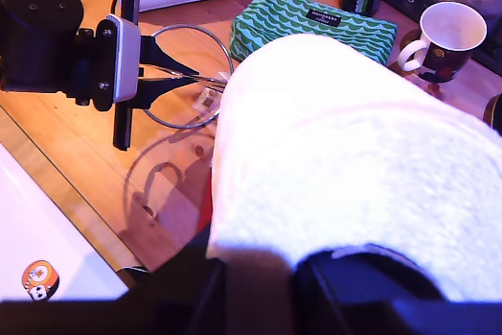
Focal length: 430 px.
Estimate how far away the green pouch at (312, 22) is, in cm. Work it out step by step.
Actual size ≈ 23.7 cm
Opposite edges: (233, 21), (395, 25)
Apparent size = √((395 − 233)² + (25 − 21)²) = 162 px
Depth = focal length × actual size ÷ apparent size = 430 × 23.7 ÷ 162 = 62.9 cm
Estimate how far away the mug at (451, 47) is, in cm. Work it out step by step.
Actual size ≈ 6.8 cm
Opposite edges: (422, 30), (469, 57)
Apparent size = √((469 − 422)² + (57 − 30)²) = 54 px
Depth = focal length × actual size ÷ apparent size = 430 × 6.8 ÷ 54 = 54.1 cm
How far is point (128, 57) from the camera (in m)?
0.377
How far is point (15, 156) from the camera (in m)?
0.579
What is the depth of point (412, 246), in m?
0.086
